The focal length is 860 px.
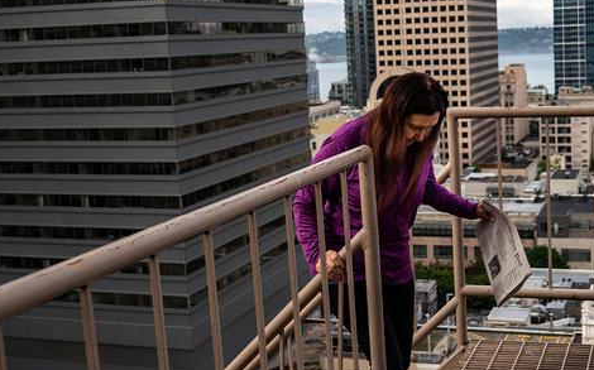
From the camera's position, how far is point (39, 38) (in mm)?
40239

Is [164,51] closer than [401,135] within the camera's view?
No

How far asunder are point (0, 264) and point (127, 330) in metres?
9.58

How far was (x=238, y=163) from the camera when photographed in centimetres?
4268

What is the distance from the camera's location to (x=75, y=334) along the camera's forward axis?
37.2 metres

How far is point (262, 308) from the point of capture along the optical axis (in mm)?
2171

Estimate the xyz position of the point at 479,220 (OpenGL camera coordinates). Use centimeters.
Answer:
(79, -15, -367)

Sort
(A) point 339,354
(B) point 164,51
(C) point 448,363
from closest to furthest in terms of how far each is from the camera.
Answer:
(A) point 339,354 < (C) point 448,363 < (B) point 164,51

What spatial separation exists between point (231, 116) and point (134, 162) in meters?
5.58

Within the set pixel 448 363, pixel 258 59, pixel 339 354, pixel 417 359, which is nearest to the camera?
pixel 339 354

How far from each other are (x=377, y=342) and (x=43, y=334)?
126ft

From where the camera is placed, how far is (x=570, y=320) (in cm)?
2761

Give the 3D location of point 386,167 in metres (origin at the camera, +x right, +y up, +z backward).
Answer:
(0.32, 0.06, -3.04)

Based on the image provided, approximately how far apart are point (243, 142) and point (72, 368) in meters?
12.9

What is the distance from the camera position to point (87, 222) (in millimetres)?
40931

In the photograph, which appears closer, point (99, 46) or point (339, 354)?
point (339, 354)

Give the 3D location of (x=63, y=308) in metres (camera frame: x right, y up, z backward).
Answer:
(-9.84, -5.27, -38.40)

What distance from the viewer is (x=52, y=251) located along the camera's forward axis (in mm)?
42139

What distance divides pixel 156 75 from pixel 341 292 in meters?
36.0

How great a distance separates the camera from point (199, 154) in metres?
39.6

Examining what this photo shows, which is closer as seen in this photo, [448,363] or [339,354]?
[339,354]

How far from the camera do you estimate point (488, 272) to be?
359cm

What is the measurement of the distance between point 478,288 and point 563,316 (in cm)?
2654
